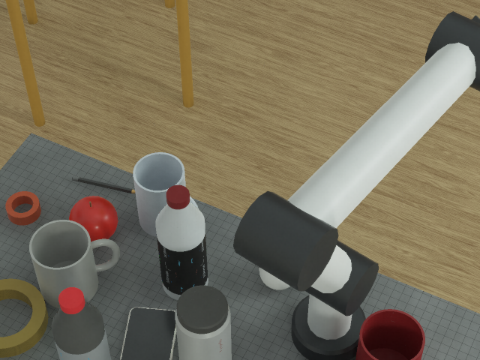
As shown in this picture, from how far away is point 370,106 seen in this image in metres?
2.748

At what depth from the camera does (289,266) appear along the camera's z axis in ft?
3.602

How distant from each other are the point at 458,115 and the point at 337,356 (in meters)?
1.434

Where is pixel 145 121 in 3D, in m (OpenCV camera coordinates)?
(-0.240, -0.147, 2.719)

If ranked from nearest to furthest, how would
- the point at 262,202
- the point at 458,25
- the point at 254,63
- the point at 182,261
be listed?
the point at 262,202, the point at 458,25, the point at 182,261, the point at 254,63

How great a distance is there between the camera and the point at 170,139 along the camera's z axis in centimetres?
268.2

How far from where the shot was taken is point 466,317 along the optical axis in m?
1.483

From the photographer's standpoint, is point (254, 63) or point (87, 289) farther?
point (254, 63)

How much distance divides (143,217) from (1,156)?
1.193 metres

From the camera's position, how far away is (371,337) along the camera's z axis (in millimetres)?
1417

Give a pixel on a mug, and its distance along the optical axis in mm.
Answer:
[64, 252], 1525 mm

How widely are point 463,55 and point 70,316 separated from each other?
57.3 cm

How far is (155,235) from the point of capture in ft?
5.155

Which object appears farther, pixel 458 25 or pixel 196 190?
pixel 196 190

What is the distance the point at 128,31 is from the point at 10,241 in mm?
1446

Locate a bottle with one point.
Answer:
(181, 243)

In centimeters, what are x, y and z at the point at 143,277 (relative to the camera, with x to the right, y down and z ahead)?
(-13.7, 13.8, 152.9)

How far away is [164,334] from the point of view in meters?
1.461

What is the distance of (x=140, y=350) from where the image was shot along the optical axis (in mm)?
1445
